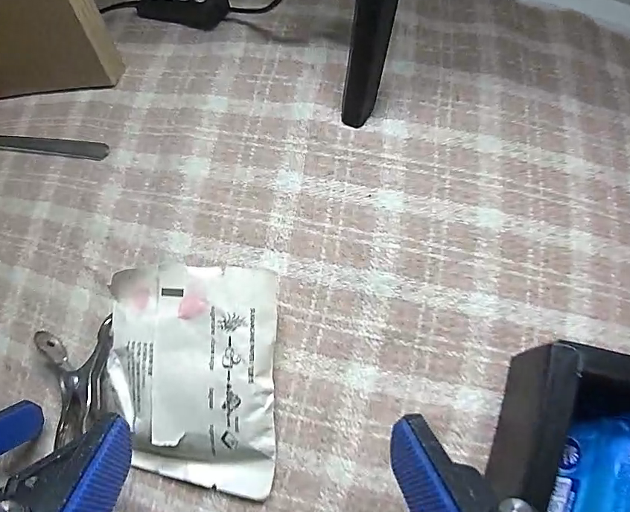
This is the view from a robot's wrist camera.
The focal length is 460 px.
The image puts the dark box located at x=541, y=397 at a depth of thirteen centimetres.
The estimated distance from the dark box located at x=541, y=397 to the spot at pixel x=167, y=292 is fourteen centimetres.
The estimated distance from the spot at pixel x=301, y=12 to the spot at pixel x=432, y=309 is eighteen centimetres.
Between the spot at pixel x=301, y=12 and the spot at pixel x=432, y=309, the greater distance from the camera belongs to the spot at pixel x=301, y=12.
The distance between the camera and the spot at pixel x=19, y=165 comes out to twenty-four centimetres.
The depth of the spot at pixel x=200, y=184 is twenty-one centimetres.
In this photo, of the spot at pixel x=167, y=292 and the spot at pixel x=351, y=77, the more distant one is the spot at pixel x=351, y=77.
